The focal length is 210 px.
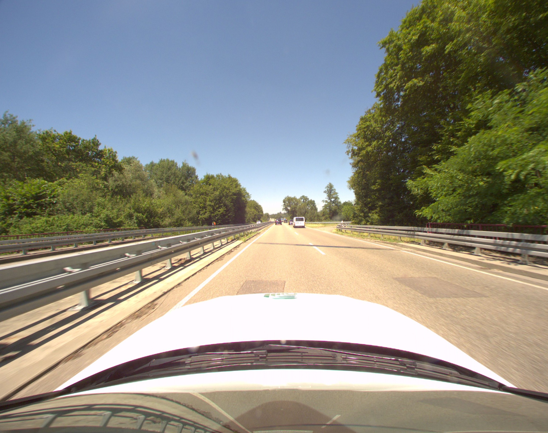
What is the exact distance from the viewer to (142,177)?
38.8 metres

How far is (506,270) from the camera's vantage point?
5.55 metres

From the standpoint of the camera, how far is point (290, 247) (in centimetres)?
1068

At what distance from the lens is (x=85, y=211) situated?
796 inches

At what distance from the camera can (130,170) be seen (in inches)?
1496

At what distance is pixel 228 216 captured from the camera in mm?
61450

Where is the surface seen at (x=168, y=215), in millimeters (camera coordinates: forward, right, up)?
(30630, -16362, -83)

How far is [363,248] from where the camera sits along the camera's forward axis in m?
9.93

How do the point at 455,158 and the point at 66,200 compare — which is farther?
the point at 66,200

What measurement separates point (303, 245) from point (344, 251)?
8.62ft

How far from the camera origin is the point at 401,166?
15982 mm

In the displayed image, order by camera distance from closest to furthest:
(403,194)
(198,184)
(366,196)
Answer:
(403,194), (366,196), (198,184)

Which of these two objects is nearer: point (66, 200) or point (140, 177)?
point (66, 200)

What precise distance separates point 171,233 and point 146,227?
3.03 metres

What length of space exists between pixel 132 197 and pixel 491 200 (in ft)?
125

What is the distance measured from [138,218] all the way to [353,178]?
26096 millimetres

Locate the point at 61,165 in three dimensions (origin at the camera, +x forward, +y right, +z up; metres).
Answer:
(28.93, -30.51, 6.89)

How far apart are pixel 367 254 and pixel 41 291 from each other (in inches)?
353

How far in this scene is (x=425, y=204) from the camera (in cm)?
1223

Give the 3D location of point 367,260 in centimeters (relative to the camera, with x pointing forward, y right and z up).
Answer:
(720, 314, -158)

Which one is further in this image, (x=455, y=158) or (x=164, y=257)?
(x=455, y=158)

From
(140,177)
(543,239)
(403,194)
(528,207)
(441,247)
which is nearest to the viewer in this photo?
(543,239)

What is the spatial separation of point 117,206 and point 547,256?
33980mm
